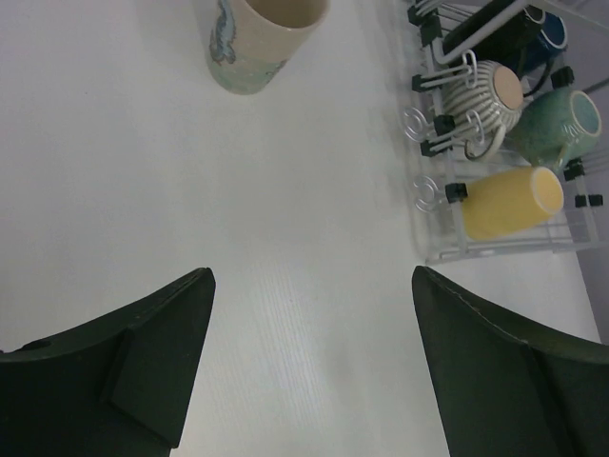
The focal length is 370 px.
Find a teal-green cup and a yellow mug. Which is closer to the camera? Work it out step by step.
Teal-green cup: at (559, 128), depth ≈ 51.8 cm
Yellow mug: at (510, 202), depth ≈ 42.5 cm
Comparison: 42.5 < 51.8
Answer: yellow mug
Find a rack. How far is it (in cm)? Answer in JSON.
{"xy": [447, 242], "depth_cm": 53.5}
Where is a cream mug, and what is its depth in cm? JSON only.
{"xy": [498, 99], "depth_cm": 45.5}
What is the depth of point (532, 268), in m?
0.607
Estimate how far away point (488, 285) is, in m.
0.558
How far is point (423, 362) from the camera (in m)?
0.486
